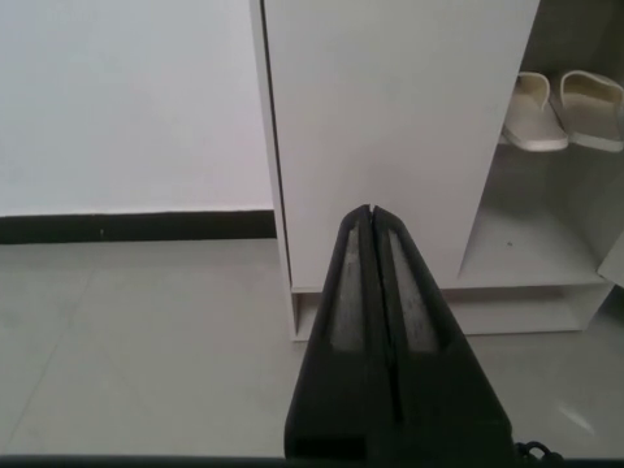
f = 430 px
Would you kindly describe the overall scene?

A dark gripper points forward into a room with a pale, slightly shiny floor and a white wall with a black baseboard. Ahead is a white cabinet with an open section on the right, where a pair of light-coloured slippers rests on a shelf.

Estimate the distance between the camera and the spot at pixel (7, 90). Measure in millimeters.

About 797 mm.

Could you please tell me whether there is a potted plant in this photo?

No, there is no potted plant in view.

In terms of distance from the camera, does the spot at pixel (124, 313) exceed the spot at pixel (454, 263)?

yes

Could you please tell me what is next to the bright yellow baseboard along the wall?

The baseboard is black, beside a white cabinet.

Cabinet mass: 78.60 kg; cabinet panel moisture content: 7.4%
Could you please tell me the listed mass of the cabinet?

The listed mass of the cabinet is 78.60 kg.

